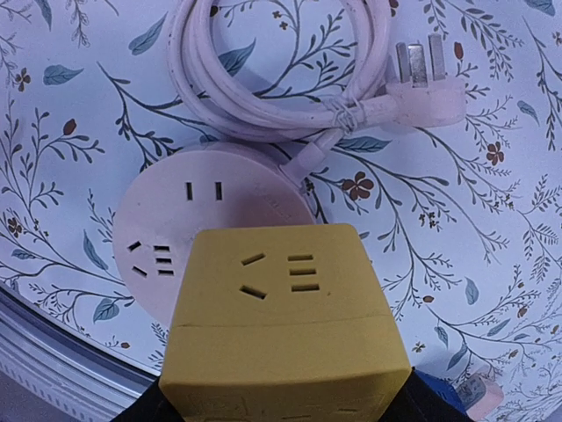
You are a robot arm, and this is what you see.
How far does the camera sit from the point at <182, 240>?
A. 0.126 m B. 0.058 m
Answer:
A.
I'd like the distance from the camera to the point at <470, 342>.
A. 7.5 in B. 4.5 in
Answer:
A.
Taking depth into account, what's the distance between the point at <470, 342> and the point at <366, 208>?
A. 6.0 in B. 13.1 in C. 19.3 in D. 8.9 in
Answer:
A.
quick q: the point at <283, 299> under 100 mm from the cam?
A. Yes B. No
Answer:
A.
